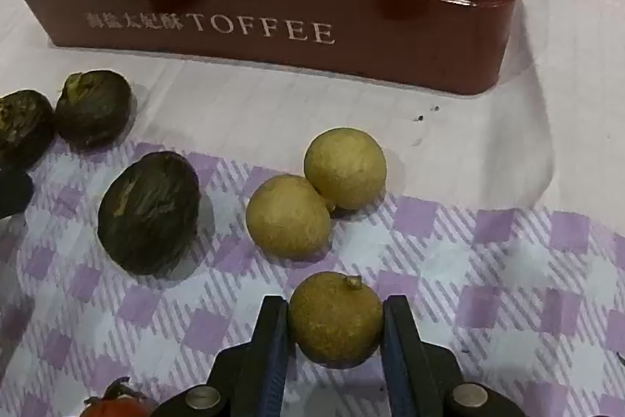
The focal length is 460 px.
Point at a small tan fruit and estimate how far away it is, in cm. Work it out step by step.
Pixel: (334, 314)
Edges: (335, 272), (335, 367)
Span in the image = 367 - 272 = 95 px
Real span ≈ 2.4 cm
Depth = focal length × real span / span in the image = 460 × 2.4 / 95 = 11.6 cm
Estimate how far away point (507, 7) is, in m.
0.127
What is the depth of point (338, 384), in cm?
11.9
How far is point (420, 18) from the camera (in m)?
0.136
